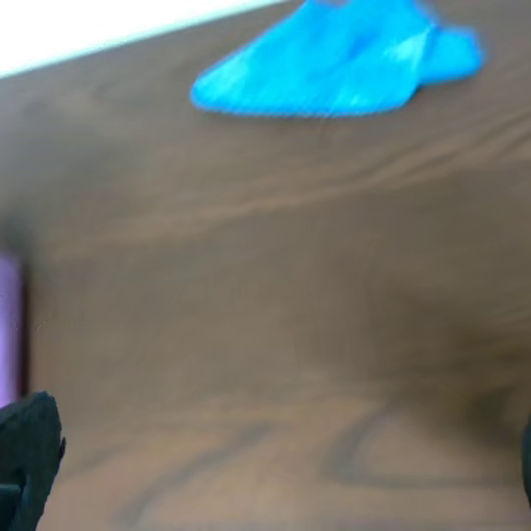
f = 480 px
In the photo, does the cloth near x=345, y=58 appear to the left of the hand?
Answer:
nope
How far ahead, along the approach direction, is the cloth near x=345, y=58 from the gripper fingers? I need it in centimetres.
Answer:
43.4 cm
